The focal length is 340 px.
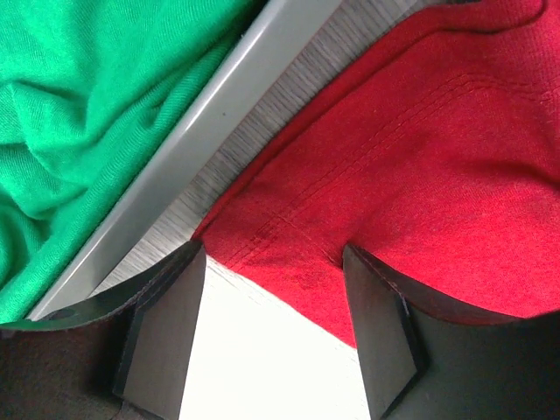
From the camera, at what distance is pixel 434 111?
118 mm

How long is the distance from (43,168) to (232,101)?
10.3cm

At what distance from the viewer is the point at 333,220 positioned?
141 millimetres

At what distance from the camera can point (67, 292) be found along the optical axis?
8.8cm

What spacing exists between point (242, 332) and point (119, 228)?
0.412 feet

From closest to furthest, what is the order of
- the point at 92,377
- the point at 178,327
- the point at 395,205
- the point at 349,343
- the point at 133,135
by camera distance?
the point at 92,377
the point at 133,135
the point at 178,327
the point at 395,205
the point at 349,343

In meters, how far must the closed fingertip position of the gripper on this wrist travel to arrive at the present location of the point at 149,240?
0.06

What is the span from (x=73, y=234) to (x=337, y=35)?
0.10m

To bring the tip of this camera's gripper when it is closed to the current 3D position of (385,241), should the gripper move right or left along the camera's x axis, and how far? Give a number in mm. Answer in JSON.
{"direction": "right", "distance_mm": 47}

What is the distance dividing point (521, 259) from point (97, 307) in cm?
16.0

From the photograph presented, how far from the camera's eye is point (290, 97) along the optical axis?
122 millimetres

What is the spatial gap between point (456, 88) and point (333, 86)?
0.134 ft

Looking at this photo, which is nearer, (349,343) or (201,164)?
(201,164)

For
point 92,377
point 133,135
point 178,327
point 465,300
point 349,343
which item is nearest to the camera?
point 92,377

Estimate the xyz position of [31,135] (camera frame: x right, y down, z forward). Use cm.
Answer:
(-7.7, -2.4, 10.6)

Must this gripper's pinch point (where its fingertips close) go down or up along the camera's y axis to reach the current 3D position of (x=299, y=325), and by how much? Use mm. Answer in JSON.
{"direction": "down", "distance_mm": 41}

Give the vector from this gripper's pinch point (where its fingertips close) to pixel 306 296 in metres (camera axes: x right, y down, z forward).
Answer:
(0.015, 0.021, 0.012)

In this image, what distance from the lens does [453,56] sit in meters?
0.11

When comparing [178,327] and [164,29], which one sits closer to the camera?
[164,29]

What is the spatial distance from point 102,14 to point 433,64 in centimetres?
10.1

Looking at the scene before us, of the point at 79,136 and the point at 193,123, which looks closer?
the point at 193,123

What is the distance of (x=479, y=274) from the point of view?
0.15m

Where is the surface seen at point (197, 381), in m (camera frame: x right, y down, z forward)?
(-0.052, 0.105, 0.211)

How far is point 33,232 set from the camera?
5.67 inches

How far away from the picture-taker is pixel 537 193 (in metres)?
0.13

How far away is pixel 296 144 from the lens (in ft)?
0.42

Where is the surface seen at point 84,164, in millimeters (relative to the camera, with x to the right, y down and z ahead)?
(-60, -14, 105)
